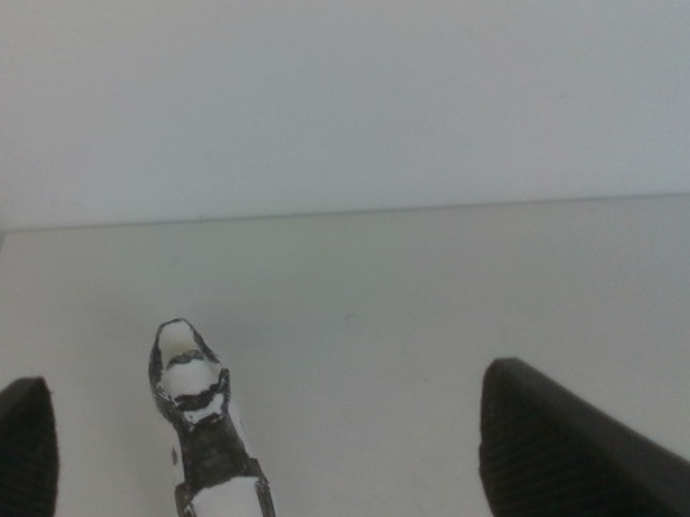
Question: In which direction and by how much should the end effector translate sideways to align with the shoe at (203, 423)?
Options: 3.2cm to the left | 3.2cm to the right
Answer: 3.2cm to the left

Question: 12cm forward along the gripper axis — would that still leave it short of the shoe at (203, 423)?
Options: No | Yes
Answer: Yes

